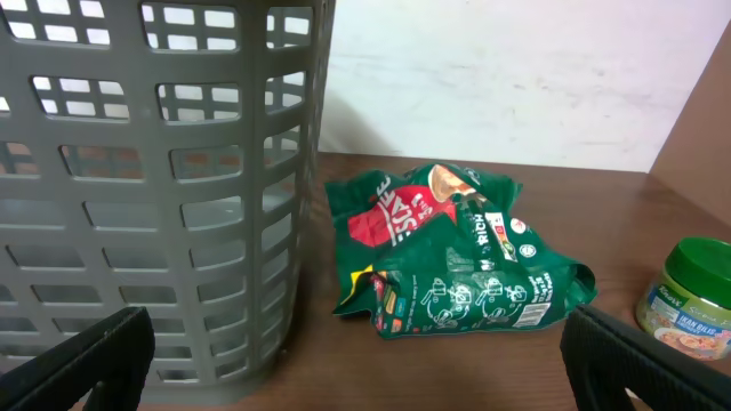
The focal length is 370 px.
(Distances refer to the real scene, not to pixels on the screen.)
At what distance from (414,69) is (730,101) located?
1.496 ft

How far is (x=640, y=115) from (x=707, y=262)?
0.420 metres

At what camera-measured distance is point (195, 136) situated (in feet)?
0.412

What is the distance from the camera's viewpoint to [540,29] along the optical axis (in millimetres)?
539

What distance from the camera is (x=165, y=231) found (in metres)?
0.145

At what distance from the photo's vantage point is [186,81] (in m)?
0.114

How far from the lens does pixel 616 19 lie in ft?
1.752

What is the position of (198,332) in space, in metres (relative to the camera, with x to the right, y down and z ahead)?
(-0.082, 0.065, 0.185)

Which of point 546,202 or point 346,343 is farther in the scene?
point 546,202

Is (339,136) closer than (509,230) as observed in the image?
No

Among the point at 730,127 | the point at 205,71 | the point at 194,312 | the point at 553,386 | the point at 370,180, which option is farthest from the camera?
the point at 730,127

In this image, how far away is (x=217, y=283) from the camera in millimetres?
187

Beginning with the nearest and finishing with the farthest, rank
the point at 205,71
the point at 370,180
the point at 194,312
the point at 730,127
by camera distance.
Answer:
the point at 205,71, the point at 194,312, the point at 370,180, the point at 730,127

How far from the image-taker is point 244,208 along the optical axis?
0.153 m

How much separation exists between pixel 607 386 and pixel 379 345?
0.233 metres

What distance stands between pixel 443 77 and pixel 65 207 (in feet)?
1.755

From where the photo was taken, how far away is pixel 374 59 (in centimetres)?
55.7

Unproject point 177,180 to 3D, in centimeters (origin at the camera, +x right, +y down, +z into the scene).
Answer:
(-6.7, -0.8, 13.4)

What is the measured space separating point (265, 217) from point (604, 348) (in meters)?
0.130

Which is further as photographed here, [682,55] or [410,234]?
[682,55]

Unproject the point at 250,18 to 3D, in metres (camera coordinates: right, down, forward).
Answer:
(-0.034, -0.057, 0.114)

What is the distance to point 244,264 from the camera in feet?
0.564

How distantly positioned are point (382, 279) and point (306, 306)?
89 mm
